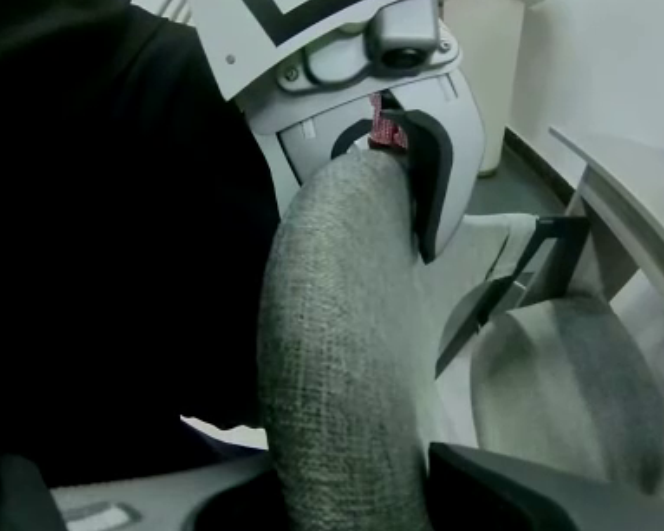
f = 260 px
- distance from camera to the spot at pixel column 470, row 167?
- 0.134 m
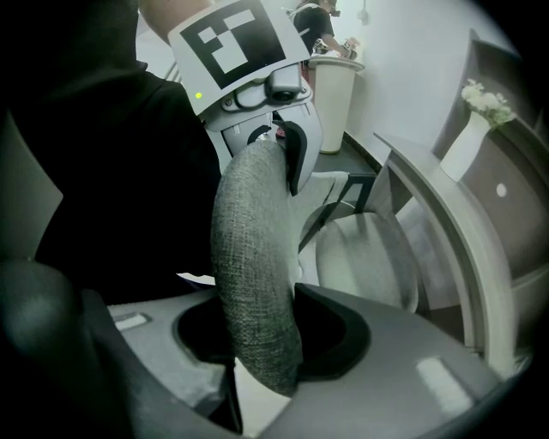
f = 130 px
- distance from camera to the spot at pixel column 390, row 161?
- 0.359 m
